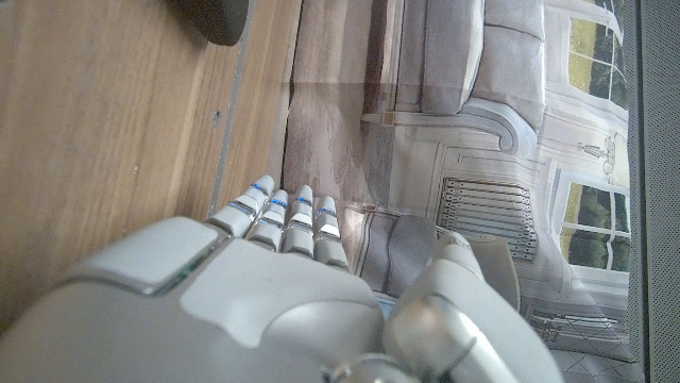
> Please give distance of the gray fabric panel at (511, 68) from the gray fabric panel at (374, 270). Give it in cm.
47.7 cm
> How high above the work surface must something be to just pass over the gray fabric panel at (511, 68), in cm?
52.8 cm
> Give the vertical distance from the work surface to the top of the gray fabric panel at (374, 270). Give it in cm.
28.2 cm
